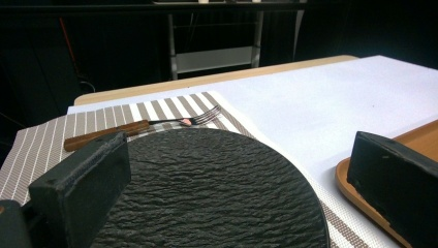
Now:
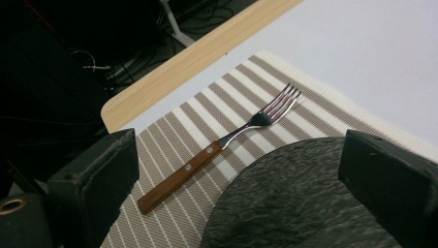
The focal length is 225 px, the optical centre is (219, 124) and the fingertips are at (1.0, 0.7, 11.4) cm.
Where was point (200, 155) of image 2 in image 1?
[130, 124]
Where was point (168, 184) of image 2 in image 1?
[96, 134]
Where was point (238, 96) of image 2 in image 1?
[180, 107]
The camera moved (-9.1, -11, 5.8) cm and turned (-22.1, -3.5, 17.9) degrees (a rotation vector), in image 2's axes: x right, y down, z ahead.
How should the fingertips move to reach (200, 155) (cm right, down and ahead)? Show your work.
In image 1: (130, 124)
Lens distortion: small
Corrected for the turn = (130, 124) rotated by (22.1, 3.5, -17.9) degrees = (132, 63)
Disparity in y = 63 - 155 = -92 px
Pixels from centre = 63 - 124 = -61 px
Depth = (focal length × move down - pixels from centre × move ahead) / disparity = (225 × (-11) - (-61) × 5.8) / (-92) = (-2475 - (-353.8)) / (-92) = -2121.2 / (-92) = 23.1 cm
Right of the camera = (x - centre x) × depth / focal length = (200 - 219) × 23.1 / 225 = -2.0 cm
Down from the camera = (y - centre y) × depth / focal length = (155 - 124) × 23.1 / 225 = 3.2 cm
From the fingertips = (right, down, depth) - fingertips = (-2.0, 3.2, 23.1) - (1.0, 0.7, 11.4) = (-3.0, 2.5, 11.7) cm
If I closed now, would that point be between the fingertips? no
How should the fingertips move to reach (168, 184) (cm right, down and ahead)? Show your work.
In image 1: (96, 134)
Lens distortion: small
Corrected for the turn = (96, 134) rotated by (22.1, 3.5, -17.9) degrees = (106, 83)
Disparity in y = 83 - 184 = -101 px
Pixels from centre = 83 - 124 = -41 px
Depth = (focal length × move down - pixels from centre × move ahead) / disparity = (225 × (-11) - (-41) × 5.8) / (-101) = (-2475 - (-237.8)) / (-101) = -2237.2 / (-101) = 22.2 cm
Right of the camera = (x - centre x) × depth / focal length = (168 - 219) × 22.2 / 225 = -5.0 cm
Down from the camera = (y - centre y) × depth / focal length = (184 - 124) × 22.2 / 225 = 5.9 cm
From the fingertips = (right, down, depth) - fingertips = (-5.0, 5.9, 22.2) - (1.0, 0.7, 11.4) = (-6.0, 5.2, 10.8) cm
If I closed now, would that point be between the fingertips? no
